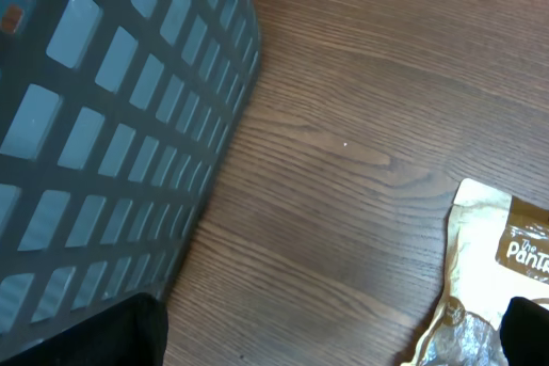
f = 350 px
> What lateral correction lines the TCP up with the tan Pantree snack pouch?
From here, 6.6 in to the right.
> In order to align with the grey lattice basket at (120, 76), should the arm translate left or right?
Pretty sure it's left.
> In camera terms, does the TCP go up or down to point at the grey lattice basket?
Nudge it up.
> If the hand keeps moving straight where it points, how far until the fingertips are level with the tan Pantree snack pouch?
Estimated 6.1 in.
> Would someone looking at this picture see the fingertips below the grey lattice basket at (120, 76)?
Yes.
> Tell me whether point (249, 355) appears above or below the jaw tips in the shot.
Point (249, 355) appears below the jaw tips in the shot.
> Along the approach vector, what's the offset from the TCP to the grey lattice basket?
Estimated 3.5 in.
